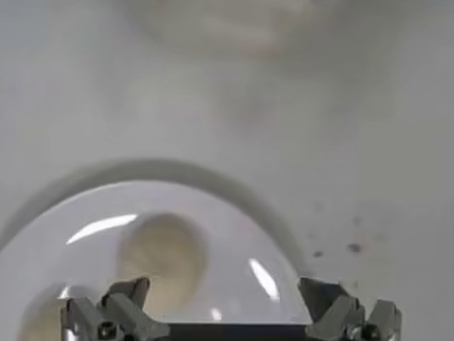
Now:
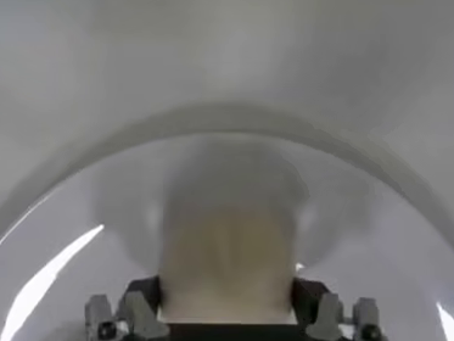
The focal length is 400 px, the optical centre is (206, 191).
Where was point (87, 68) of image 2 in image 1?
[104, 118]
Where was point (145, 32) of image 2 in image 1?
[145, 100]
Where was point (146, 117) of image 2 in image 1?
[139, 155]
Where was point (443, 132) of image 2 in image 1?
[325, 185]
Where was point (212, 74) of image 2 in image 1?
[185, 132]
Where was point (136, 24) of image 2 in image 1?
[140, 94]
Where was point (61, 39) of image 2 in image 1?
[89, 97]
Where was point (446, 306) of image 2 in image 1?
hidden
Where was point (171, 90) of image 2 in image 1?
[157, 139]
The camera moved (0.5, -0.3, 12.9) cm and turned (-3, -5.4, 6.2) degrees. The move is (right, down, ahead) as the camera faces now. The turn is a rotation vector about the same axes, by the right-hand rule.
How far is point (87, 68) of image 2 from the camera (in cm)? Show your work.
Same point in image 1: (104, 118)
Lens distortion: small
Corrected for the turn = (104, 118) rotated by (3, 5.4, -6.2) degrees = (134, 107)
Disparity in x = 134 - 87 = 47 px
Pixels from centre = 134 - 206 = -72 px
Depth = (focal length × move right - pixels from centre × move ahead) / disparity = (400 × 0.5 - (-72) × 12.9) / 47 = (200 - (-928.8)) / 47 = 1128.8 / 47 = 24.0 cm
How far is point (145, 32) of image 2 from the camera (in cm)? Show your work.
Same point in image 1: (145, 100)
Lens distortion: small
Corrected for the turn = (145, 100) rotated by (3, 5.4, -6.2) degrees = (172, 84)
Disparity in y = 84 - 32 = 52 px
Pixels from centre = 84 - 191 = -107 px
Depth = (focal length × move down - pixels from centre × move ahead) / disparity = (400 × (-0.3) - (-107) × 12.9) / 52 = (-120 - (-1380.3)) / 52 = 1260.3 / 52 = 24.2 cm
